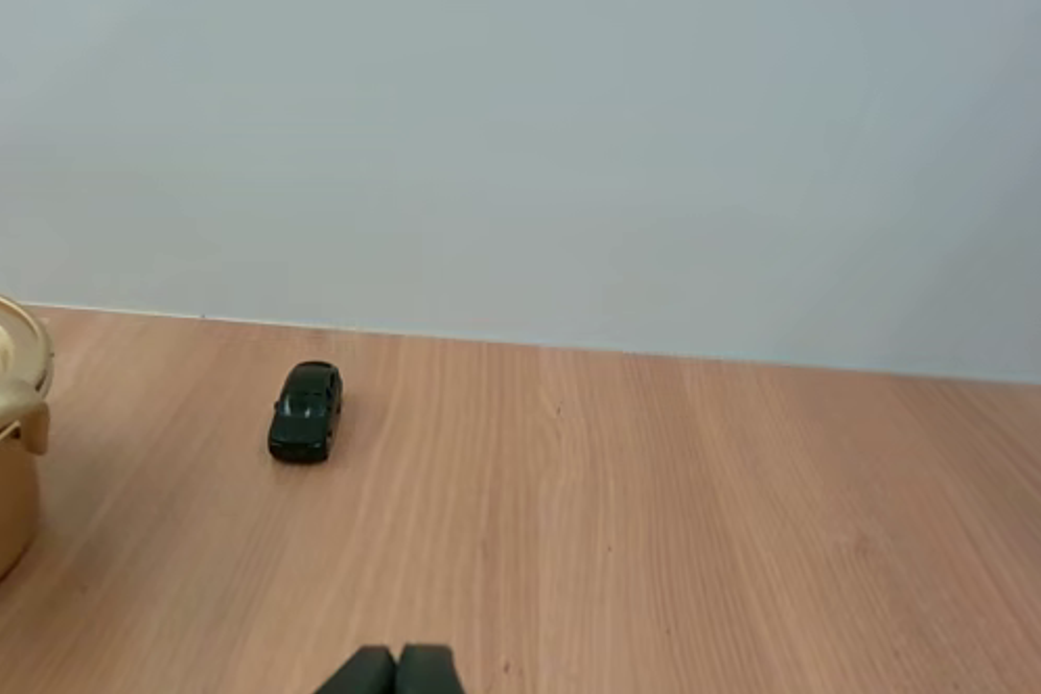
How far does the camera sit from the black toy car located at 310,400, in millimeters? Approximately 384 mm.
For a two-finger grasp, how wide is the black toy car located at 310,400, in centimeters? Approximately 3.0 cm.
